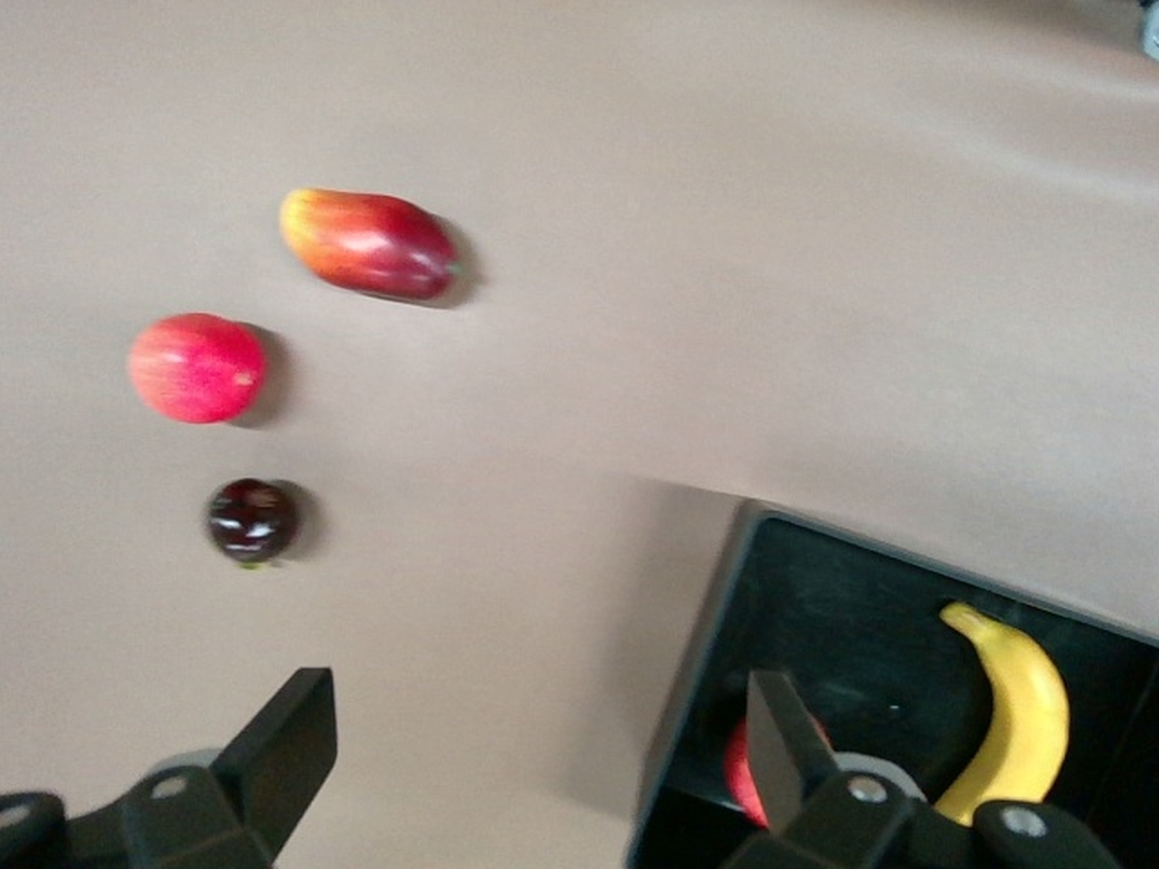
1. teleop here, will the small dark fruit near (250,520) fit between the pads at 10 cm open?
yes
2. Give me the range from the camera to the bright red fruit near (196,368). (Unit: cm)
Roughly 45.2 cm.
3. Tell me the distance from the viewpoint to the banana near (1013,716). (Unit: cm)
I'd say 45.1 cm.
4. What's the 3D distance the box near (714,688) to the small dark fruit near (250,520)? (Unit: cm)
Around 34.5 cm, point to point.
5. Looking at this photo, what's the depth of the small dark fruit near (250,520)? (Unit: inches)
It's 18.7 in away.
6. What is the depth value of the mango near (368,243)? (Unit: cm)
Roughly 44.1 cm from the viewpoint.
